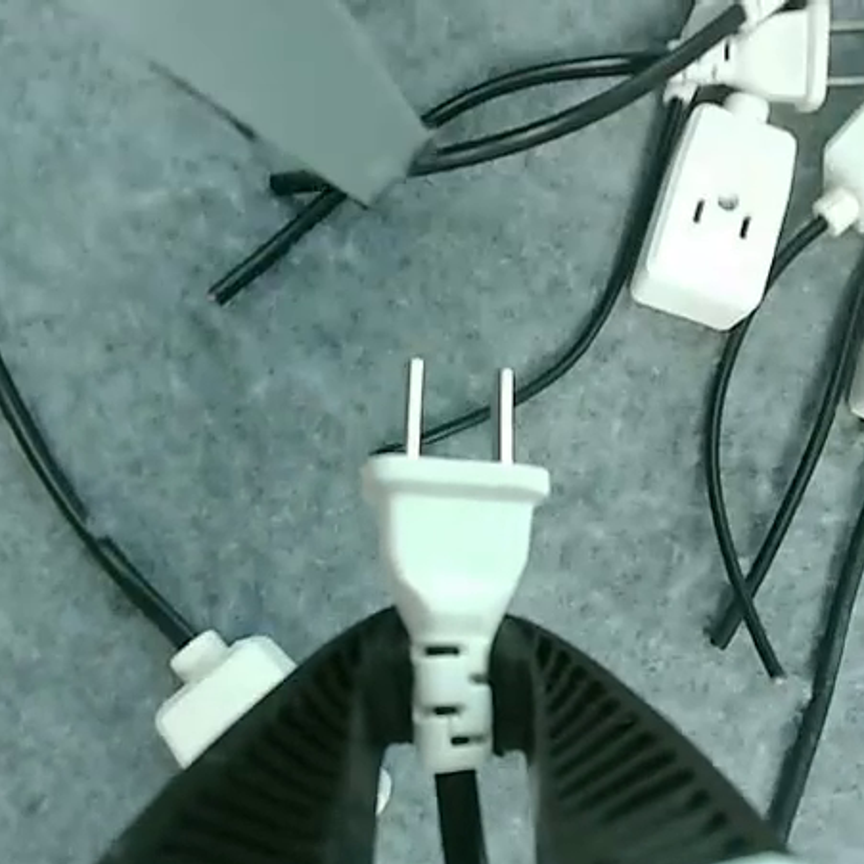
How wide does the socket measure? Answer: Approx. 3.1cm
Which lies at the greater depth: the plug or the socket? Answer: The socket
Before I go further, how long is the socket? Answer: Approx. 5.0cm
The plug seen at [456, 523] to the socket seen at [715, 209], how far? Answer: Approx. 12.9cm
